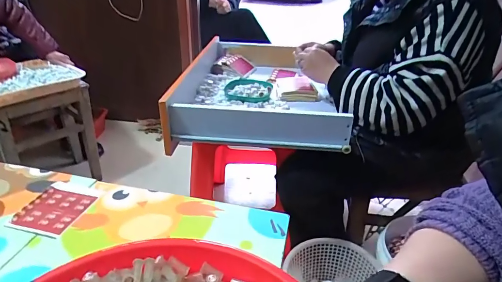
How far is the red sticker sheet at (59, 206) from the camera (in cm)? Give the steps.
Opposite edges: (5, 225), (101, 193)
True size: about 13.8 cm
Size in the image = sqrt((101 - 5)^2 + (225 - 193)^2) = 101 px
Focal length: about 330 px
Distance = focal length * true size / size in the image = 330 * 13.8 / 101 = 45.1 cm
